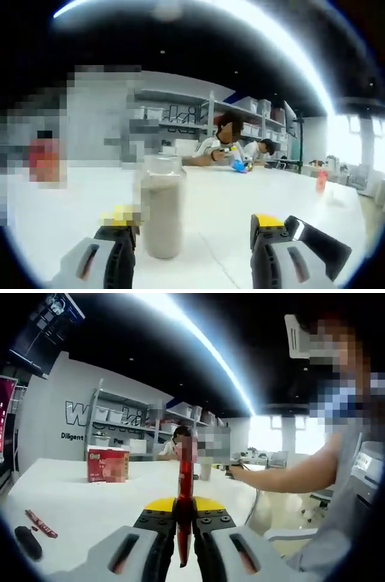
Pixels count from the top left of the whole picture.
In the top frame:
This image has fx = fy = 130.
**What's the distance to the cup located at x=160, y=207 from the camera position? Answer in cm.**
around 14.4 centimeters

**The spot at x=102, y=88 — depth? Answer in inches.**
around 76.1 inches

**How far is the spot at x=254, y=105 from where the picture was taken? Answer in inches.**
around 105.6 inches

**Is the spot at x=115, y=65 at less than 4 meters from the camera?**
yes

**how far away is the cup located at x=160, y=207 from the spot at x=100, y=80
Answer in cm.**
around 319.3 centimeters

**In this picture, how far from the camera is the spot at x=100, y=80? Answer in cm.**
around 186.8 centimeters

